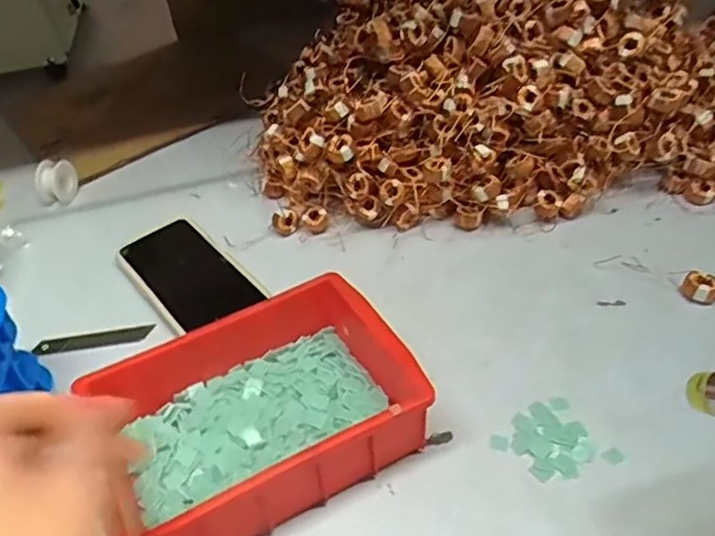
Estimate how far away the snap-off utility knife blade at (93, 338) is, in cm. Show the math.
Endpoints: (31, 350), (150, 332)
Actual size ≈ 10.1 cm
Size in pixels = √((150 − 31)² + (350 − 332)²) = 120 px
Focal length ≈ 630 px
Depth = focal length × actual size / size in pixels = 630 × 10.1 / 120 = 53.0 cm
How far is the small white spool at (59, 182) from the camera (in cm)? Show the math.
Endpoints: (63, 158), (63, 205)
Actual size ≈ 5.0 cm
Size in pixels = 205 − 158 = 47 px
Depth = focal length × actual size / size in pixels = 630 × 5.0 / 47 = 67.0 cm
